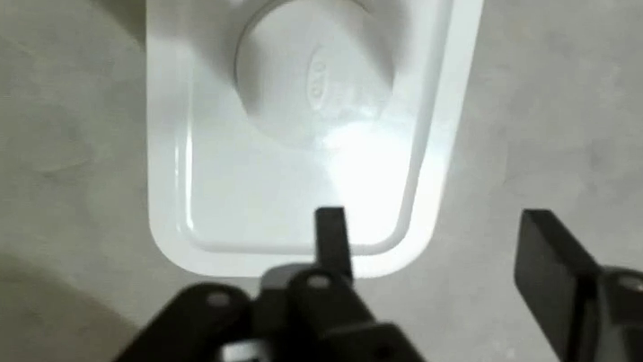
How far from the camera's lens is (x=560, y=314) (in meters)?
0.143

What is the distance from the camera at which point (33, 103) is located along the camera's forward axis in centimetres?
37.4

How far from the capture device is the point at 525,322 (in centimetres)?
49.0

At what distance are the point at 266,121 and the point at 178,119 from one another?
0.097 ft

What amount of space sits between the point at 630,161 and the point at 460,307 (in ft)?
0.505

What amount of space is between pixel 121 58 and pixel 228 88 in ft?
0.576

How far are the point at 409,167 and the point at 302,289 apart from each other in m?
0.126

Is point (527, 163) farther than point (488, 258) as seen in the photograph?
No

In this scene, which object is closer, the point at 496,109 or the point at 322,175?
the point at 322,175

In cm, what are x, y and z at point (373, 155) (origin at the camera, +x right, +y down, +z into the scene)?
(1.8, -0.9, 23.5)

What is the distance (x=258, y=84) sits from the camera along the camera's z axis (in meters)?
0.216

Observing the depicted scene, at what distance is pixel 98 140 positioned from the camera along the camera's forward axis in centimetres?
38.8

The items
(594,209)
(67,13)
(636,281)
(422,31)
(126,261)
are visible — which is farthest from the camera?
(594,209)

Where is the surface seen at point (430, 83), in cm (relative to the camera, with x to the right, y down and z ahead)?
(3.8, -3.4, 22.7)

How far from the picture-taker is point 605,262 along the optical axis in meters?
0.476

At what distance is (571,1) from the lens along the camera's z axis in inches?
15.27

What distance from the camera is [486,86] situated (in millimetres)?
404

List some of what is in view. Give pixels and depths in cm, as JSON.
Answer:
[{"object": "button", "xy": [314, 68], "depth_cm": 21.7}, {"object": "lid", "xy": [265, 203], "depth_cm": 23.9}]
